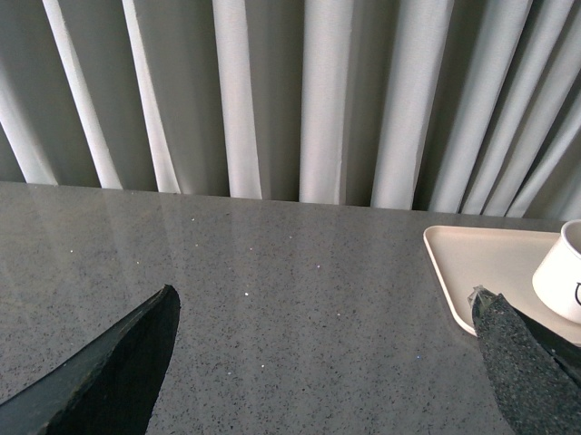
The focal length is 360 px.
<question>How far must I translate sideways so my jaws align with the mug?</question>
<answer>11.2 in to the right to line up with the mug.</answer>
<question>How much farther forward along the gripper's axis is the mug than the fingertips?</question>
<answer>Around 9.2 in forward.</answer>
